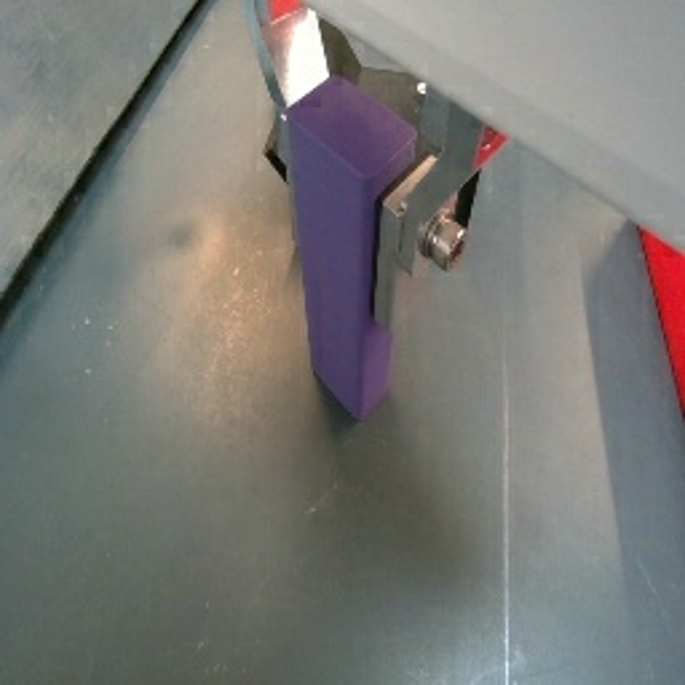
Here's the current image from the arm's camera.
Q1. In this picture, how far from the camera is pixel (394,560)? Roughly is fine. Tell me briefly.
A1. Maybe 0.16 m.

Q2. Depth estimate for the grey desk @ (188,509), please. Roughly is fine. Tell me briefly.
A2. Maybe 0.17 m.

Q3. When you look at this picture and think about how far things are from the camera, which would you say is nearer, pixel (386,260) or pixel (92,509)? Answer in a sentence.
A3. Pixel (386,260) is closer.

